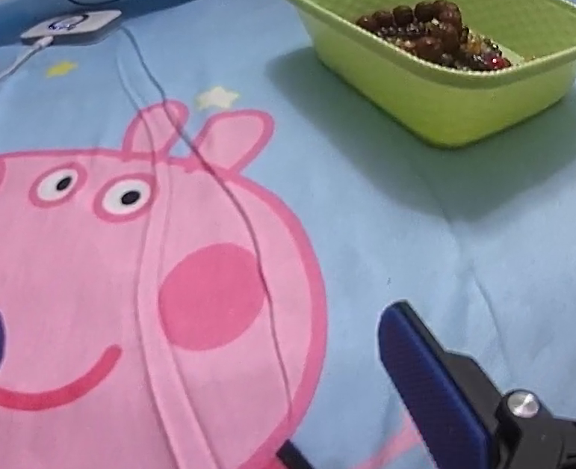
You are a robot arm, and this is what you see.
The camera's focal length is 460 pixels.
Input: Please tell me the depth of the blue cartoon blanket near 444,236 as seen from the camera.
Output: About 0.189 m.
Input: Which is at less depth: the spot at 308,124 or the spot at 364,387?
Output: The spot at 364,387.
